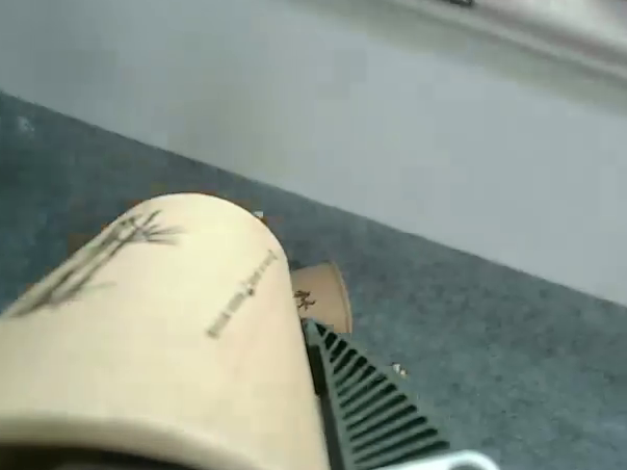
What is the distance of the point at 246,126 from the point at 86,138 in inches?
7.29

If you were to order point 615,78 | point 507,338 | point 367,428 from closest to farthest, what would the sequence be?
point 367,428 → point 615,78 → point 507,338

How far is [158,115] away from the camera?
1.674ft

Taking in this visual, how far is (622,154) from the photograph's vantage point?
39.1 centimetres

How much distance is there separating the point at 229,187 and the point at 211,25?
6.53 inches

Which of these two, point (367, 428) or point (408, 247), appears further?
point (408, 247)

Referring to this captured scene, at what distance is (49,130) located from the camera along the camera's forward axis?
525 millimetres

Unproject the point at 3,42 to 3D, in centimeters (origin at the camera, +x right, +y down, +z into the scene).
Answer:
(-32.3, -20.1, 49.6)

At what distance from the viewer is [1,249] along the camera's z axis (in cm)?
41.8

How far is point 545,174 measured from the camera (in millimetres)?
427

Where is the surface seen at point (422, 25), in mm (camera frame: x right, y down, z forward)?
(85, -163, 362)

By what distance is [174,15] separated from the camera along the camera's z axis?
1.372ft

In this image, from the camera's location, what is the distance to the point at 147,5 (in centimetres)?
41.9

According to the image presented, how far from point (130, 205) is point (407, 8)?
31.5 cm

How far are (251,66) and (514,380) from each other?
0.38m

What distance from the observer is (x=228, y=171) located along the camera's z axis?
53.5cm

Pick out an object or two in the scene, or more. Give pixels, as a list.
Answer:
- cup (161, 316)

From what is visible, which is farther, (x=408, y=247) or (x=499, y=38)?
(x=408, y=247)
